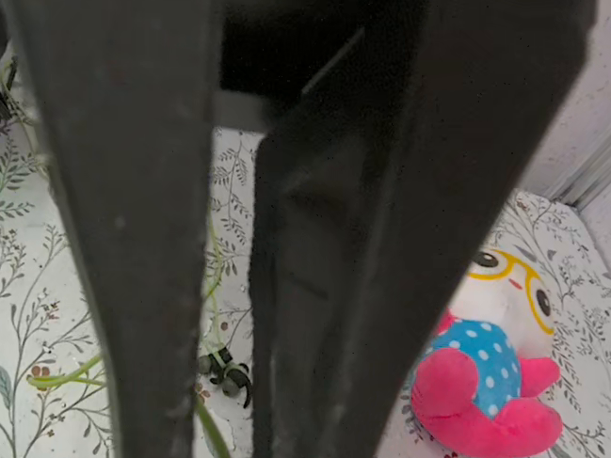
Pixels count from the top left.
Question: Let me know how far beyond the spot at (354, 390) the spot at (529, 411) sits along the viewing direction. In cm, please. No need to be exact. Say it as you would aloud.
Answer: thirty-eight centimetres

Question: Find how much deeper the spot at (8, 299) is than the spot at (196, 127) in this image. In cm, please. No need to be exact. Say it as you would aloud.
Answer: thirty-three centimetres

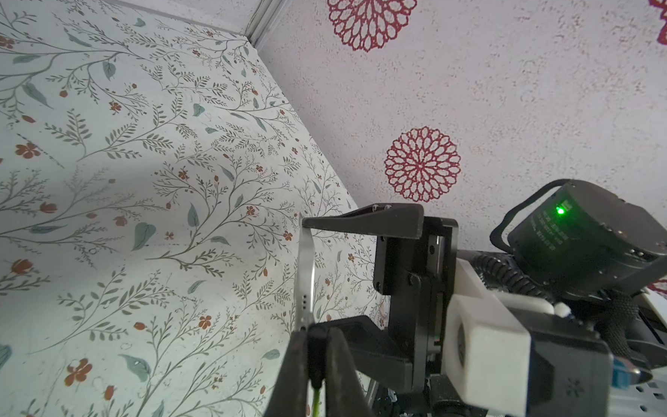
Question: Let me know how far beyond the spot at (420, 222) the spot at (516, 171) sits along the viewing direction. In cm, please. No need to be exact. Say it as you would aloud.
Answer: thirty-seven centimetres

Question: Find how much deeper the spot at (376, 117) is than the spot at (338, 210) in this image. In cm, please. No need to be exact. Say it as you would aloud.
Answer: eight centimetres

